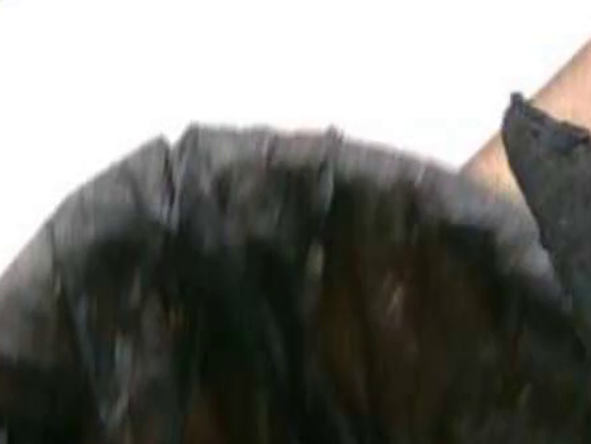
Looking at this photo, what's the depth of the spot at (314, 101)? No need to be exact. Close to 66 cm.
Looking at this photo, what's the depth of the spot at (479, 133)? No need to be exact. Close to 82 cm.
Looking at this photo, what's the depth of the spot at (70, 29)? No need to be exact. Close to 48 cm.
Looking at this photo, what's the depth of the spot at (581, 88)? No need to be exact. Close to 90 cm.
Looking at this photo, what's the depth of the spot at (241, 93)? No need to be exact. Close to 60 cm.
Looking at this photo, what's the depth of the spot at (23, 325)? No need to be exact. Close to 23 cm.
